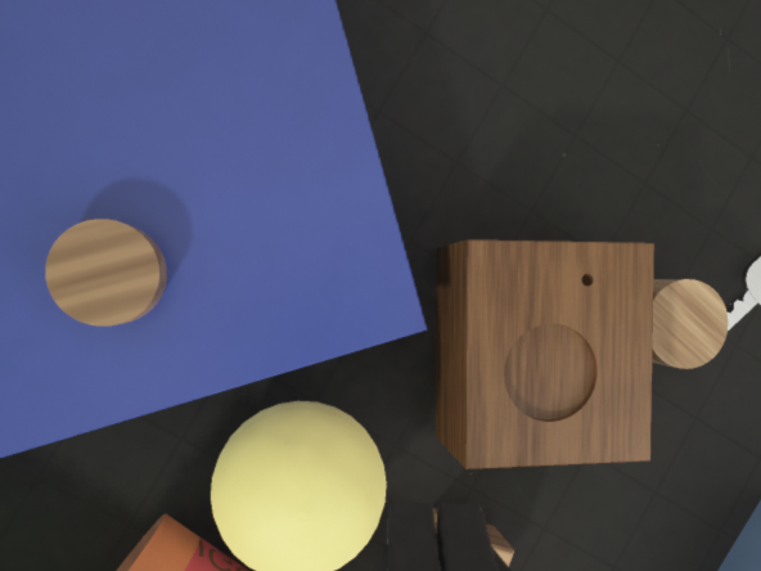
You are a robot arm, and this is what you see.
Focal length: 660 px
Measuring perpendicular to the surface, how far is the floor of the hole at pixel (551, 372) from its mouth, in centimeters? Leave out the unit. 0.3
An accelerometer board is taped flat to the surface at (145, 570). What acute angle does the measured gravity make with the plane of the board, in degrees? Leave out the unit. 44
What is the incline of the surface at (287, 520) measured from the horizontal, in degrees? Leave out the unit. 9
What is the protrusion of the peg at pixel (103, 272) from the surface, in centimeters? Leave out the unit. 1.2
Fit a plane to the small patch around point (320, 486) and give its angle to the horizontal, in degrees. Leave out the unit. 22
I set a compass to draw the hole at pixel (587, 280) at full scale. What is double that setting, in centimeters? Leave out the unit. 0.4
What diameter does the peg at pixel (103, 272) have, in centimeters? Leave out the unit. 3.3
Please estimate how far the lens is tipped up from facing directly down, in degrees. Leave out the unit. 7
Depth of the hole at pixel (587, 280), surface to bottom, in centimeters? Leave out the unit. 0.4
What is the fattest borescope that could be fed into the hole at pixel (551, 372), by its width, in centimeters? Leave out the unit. 3.5
